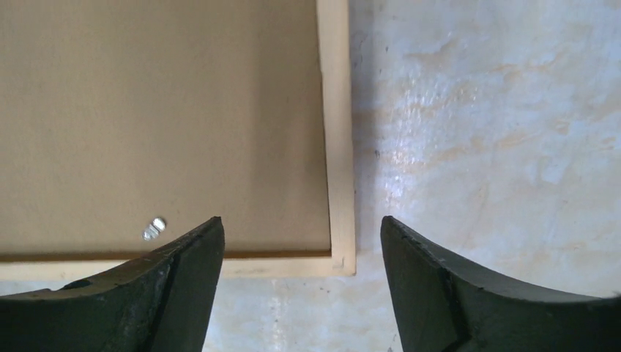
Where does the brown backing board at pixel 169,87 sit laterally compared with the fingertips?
Roughly 7.8 cm left.

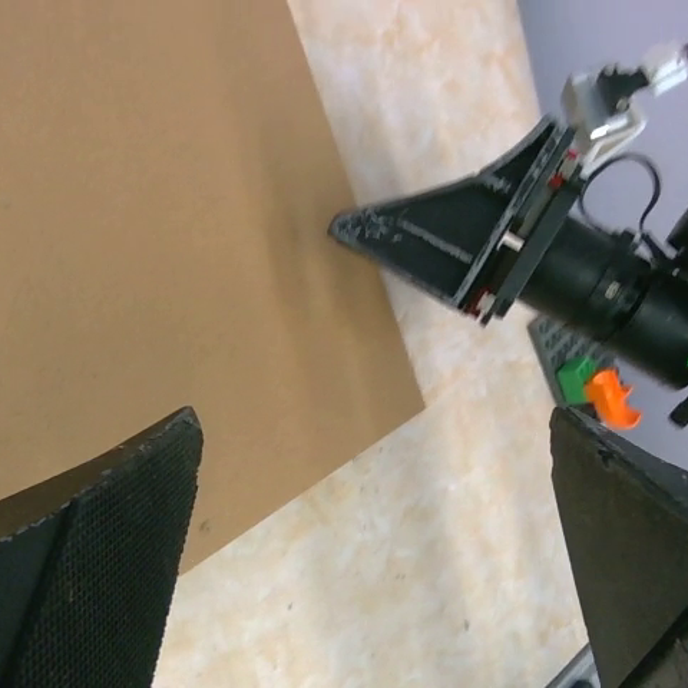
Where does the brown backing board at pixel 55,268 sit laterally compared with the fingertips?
Roughly 13.9 cm left.

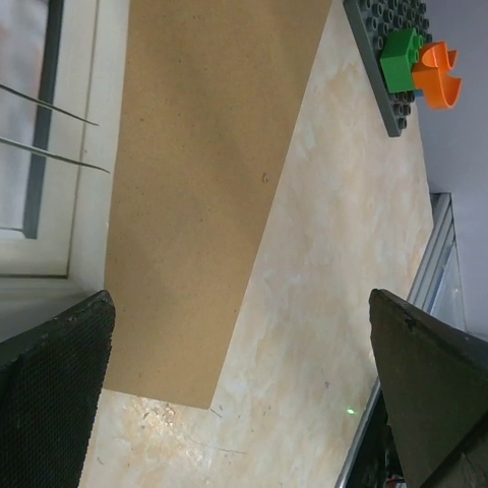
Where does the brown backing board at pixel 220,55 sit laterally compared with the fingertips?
Roughly 1.0 cm left.

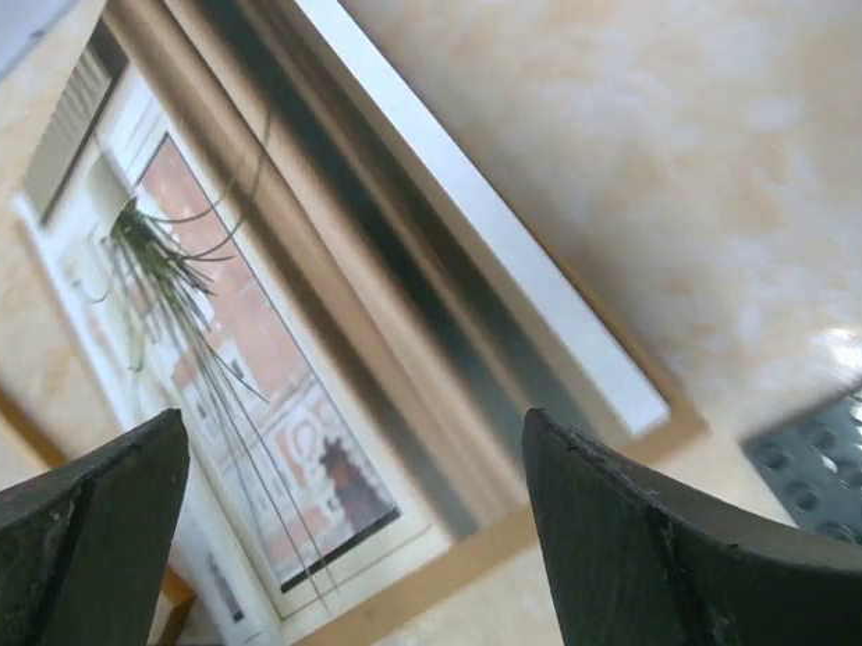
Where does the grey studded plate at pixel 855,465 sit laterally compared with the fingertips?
Roughly 17.3 cm right.

